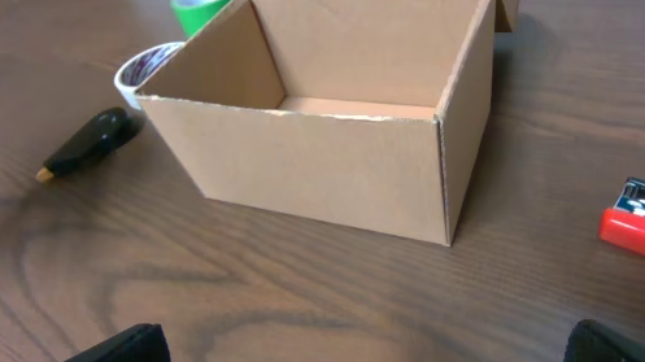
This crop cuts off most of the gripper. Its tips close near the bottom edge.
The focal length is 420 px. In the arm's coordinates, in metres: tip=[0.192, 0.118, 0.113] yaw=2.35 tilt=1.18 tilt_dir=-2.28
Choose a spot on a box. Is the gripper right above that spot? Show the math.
Box: pixel (316, 165)
Going straight down, the gripper lands: below the picture
Error right in the picture ~ -0.039 m
Error up in the picture ~ 0.134 m
Picture right, in the arm's axes = (cos(yaw), sin(yaw)) = (cos(2.35), sin(2.35)) = (-0.703, 0.711)
Picture up, in the arm's axes = (-sin(yaw), cos(yaw)) = (-0.711, -0.703)
Move = error right * picture right + error up * picture up = -0.039 * (-0.703, 0.711) + 0.134 * (-0.711, -0.703) = (-0.068, -0.122) m
Target = tip + move = (0.192, 0.118) + (-0.068, -0.122) = (0.124, -0.004) m
Distance to move = sqrt((-0.068)**2 + (-0.122)**2) = 0.140 m
Lined up (within 0.02 m)? 0.140 >= 0.02, so no
